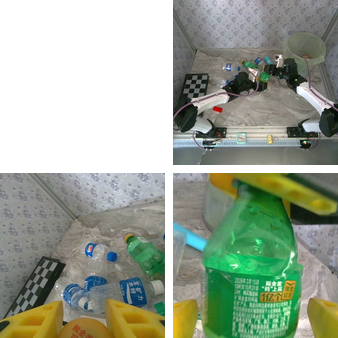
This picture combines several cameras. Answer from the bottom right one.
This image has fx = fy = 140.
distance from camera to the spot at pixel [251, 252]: 65 millimetres
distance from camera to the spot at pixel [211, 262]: 64 millimetres
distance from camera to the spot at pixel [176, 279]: 272 millimetres
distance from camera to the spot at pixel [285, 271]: 66 millimetres
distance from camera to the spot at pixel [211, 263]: 64 millimetres
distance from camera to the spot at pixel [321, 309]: 78 millimetres
